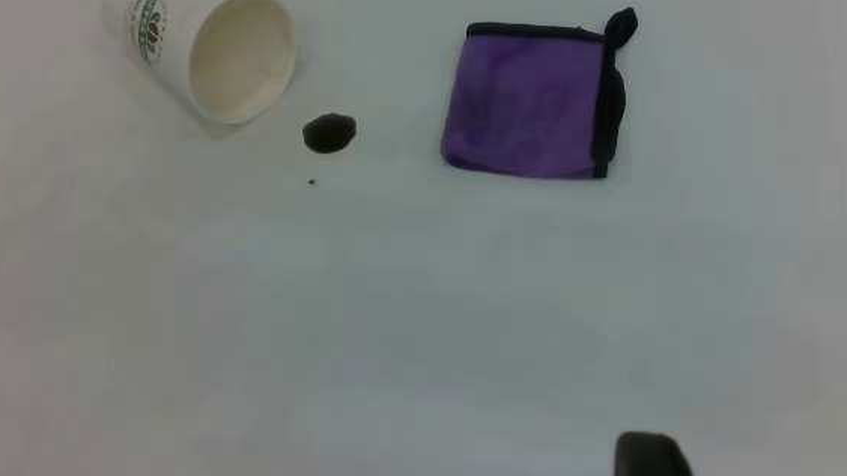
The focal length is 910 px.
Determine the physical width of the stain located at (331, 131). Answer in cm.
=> 3.5cm.
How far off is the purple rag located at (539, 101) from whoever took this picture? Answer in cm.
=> 59.9cm.
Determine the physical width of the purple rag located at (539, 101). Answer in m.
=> 0.112m.
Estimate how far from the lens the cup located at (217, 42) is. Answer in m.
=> 0.601m.
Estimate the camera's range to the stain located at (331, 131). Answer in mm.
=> 610mm.
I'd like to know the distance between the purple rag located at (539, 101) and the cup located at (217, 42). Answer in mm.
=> 214mm.
